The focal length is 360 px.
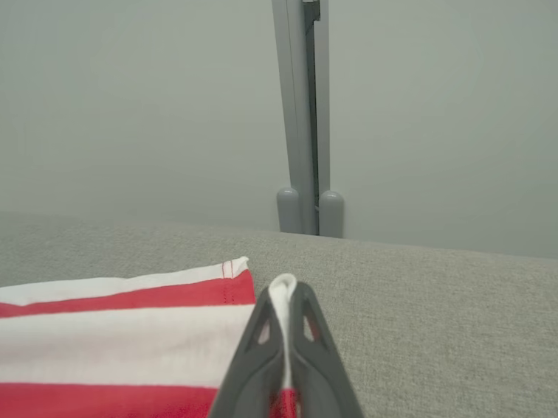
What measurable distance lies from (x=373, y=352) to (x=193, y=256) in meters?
0.148

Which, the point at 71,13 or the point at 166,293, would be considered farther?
the point at 71,13

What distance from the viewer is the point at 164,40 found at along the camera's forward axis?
0.548m

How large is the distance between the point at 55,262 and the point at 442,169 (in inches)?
18.79

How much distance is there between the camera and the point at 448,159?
509 mm

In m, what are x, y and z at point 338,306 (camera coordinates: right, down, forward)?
(0.034, 0.057, 0.207)

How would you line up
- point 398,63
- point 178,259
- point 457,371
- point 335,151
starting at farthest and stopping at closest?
point 335,151
point 398,63
point 178,259
point 457,371

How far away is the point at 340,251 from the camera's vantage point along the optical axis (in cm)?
26.0

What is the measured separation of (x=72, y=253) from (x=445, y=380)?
0.274m

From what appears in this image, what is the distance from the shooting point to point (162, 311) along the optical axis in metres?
0.192

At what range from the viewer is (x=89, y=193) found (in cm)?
76.2

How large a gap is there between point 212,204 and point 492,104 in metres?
0.459

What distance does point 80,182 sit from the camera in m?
0.752

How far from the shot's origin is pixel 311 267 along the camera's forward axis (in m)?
0.242

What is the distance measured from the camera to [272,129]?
0.571m

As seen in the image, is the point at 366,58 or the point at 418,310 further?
the point at 366,58

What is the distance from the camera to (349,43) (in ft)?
1.565

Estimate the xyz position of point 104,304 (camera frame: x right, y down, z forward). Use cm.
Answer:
(-10.2, 5.5, 20.7)

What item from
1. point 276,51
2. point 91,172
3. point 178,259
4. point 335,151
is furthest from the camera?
point 91,172

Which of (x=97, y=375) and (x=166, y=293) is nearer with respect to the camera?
(x=97, y=375)

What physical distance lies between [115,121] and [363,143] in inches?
16.43

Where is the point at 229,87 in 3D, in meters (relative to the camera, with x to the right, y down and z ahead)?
(-0.071, -0.173, 0.556)

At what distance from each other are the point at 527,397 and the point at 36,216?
0.413m
